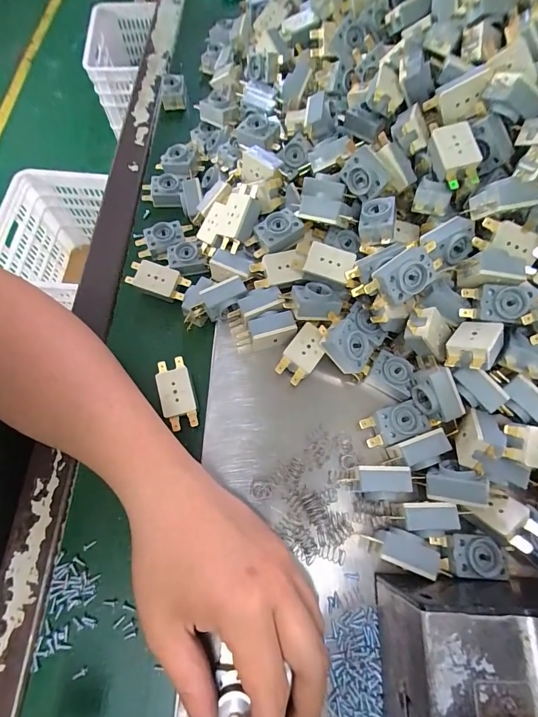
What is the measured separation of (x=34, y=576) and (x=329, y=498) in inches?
8.71

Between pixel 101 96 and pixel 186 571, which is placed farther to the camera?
pixel 101 96

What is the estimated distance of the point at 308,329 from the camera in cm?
28.7

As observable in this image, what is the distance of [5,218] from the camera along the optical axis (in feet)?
3.495

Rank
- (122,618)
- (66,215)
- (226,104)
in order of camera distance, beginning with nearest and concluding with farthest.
(122,618)
(226,104)
(66,215)

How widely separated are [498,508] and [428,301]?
150mm

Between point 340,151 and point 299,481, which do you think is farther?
point 340,151

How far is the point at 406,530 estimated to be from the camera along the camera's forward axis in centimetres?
23.9

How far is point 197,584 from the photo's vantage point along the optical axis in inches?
7.11

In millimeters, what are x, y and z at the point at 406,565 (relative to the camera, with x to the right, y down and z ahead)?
(88, 131, 228)

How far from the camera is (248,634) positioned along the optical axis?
0.171 m

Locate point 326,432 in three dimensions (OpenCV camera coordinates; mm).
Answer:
(45, 58, 283)

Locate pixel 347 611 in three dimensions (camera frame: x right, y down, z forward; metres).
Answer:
(0.053, 0.170, 0.240)

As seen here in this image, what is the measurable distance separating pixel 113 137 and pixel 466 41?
157.2 centimetres

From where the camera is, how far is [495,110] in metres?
0.275

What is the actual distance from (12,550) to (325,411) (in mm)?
257

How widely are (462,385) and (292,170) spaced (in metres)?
0.241

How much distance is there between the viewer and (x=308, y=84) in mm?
377

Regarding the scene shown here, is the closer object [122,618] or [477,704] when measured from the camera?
[477,704]

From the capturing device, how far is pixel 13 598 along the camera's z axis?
25.3 cm

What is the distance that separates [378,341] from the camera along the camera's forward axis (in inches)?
11.80

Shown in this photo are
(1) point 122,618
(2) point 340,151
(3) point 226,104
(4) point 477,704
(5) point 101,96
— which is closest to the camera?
(4) point 477,704

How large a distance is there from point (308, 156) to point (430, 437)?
263 millimetres
